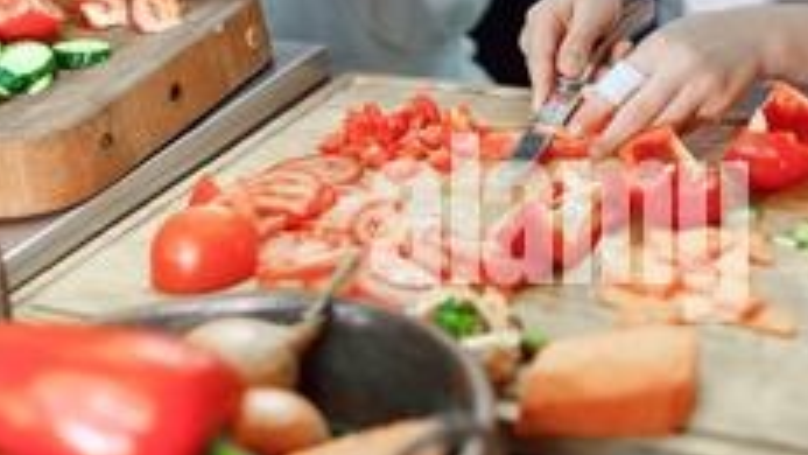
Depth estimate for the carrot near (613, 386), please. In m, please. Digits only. 1.47
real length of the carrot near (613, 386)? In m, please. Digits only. 0.09
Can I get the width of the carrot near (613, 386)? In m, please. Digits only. 0.05
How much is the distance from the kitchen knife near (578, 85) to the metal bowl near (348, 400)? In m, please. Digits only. 0.48
